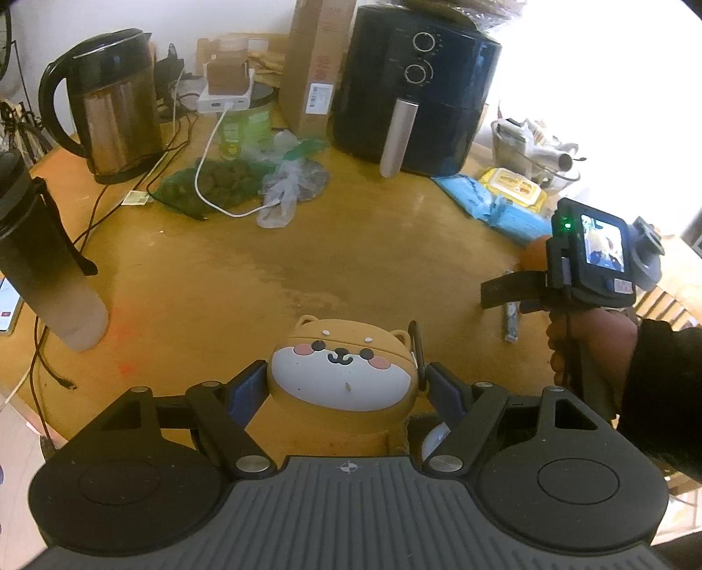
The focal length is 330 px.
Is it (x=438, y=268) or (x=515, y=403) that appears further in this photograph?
(x=438, y=268)

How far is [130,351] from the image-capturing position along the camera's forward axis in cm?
28.8

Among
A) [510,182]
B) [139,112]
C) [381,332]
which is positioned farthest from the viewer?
[510,182]

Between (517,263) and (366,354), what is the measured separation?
42.7 cm

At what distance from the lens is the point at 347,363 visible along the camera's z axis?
4.82 inches

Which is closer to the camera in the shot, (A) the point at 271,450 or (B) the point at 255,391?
(B) the point at 255,391

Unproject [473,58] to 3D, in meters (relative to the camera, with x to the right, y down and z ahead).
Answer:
(0.184, -0.348, 0.365)

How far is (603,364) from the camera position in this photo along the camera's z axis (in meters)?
0.201

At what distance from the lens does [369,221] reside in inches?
18.05

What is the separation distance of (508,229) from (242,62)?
1.538 ft

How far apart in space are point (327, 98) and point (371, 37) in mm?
144

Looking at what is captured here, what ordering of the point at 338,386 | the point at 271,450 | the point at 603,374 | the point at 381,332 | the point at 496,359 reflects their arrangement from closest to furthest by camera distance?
the point at 338,386 → the point at 381,332 → the point at 603,374 → the point at 271,450 → the point at 496,359

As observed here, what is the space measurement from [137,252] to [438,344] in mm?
396

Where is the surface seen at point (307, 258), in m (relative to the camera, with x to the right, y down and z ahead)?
(-0.051, -0.043, 0.400)

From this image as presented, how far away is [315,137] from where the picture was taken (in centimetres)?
54.3

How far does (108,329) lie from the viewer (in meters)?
0.297

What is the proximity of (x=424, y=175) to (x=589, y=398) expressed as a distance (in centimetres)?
46.9

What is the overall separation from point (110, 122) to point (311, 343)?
53.6cm

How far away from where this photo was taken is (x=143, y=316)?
0.315m

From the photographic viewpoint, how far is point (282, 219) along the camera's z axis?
428 millimetres

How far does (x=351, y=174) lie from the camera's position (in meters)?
0.524

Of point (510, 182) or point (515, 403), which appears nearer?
point (515, 403)

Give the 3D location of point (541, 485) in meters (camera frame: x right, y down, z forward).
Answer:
(0.039, 0.038, 0.048)
